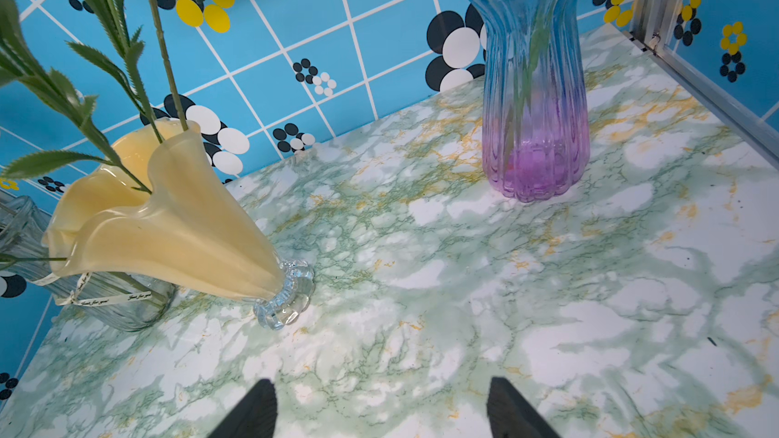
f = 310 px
<question>Turn this picture through a half turn: is the yellow vase at 180,235 then on the left or right of it?</question>
<answer>right</answer>
<question>To get the yellow vase at 180,235 closer to the gripper, should someone slide it right or left in the camera image?</question>
<answer>right</answer>
